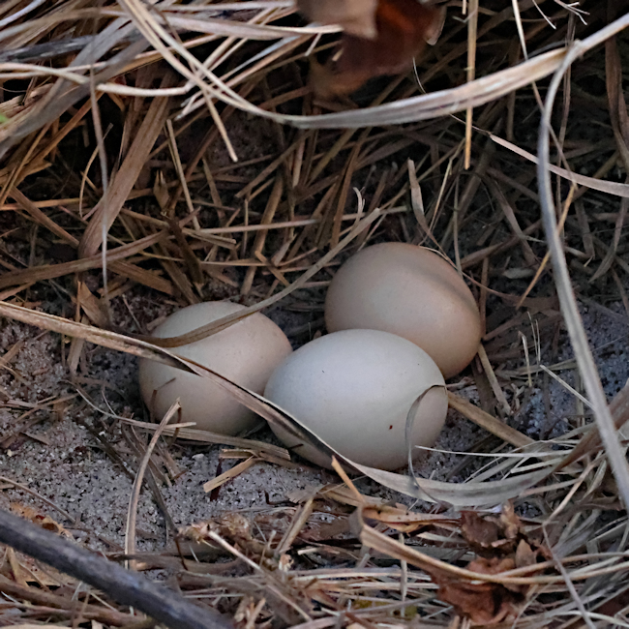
Prompt: Please tell me the depth of the egg @ (361,396) as seen from the camera.
[a] 33.6 in [b] 19.1 in [c] 10.8 in
Response: c

Prompt: Estimate how far from the lens the spot at (364,42) is.
[a] 15.3 in [b] 24.5 in [c] 9.5 in [d] 5.9 in
Response: c

Prompt: Please compute the straight-line distance between the egg @ (361,396) and the spot at (364,42).
[a] 4.0 in [b] 19.0 in [c] 11.3 in [d] 6.7 in
Response: a

Prompt: From where this photo was taken, how far away is the spot at (606,331)?
[a] 12.0 in [b] 25.7 in
Response: a

Prompt: What depth does the camera see the spot at (75,285) at?
[a] 22.6 in [b] 3.4 in [c] 12.1 in [d] 6.4 in
Response: c

Prompt: Between the spot at (319,232) and the spot at (75,285), what's the distance?
[a] 5.8 in [b] 3.5 in
Response: b

